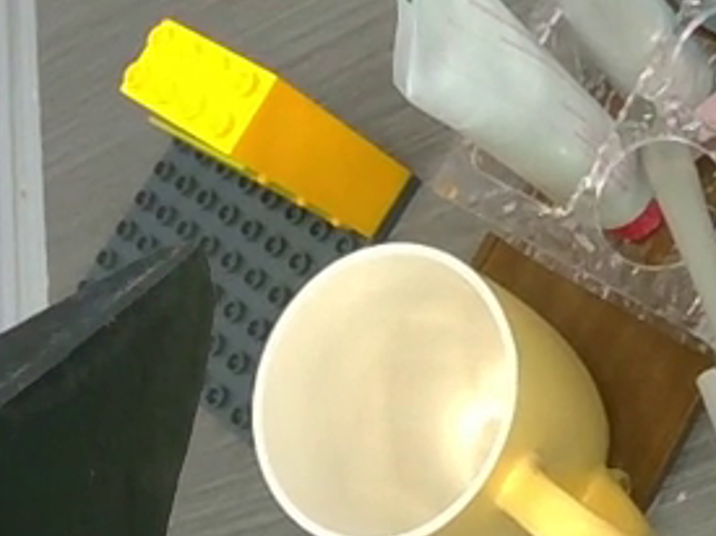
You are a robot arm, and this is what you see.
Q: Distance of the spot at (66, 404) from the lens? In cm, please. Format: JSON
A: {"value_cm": 10.9}
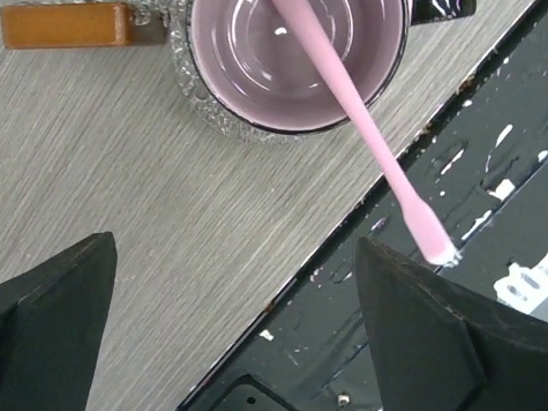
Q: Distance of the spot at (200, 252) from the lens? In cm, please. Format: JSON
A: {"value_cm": 32.9}
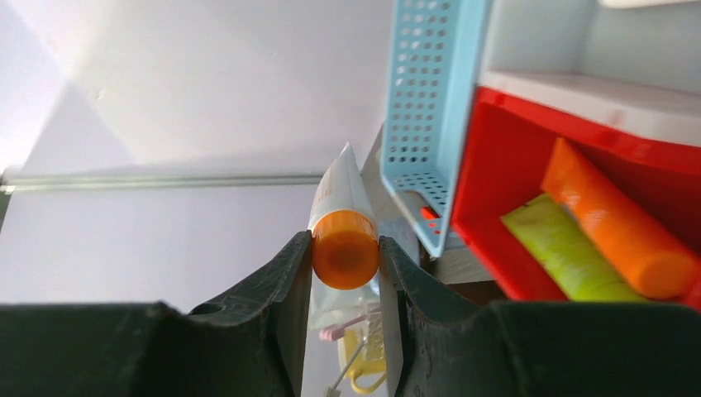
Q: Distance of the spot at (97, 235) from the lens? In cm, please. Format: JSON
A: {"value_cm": 92.4}
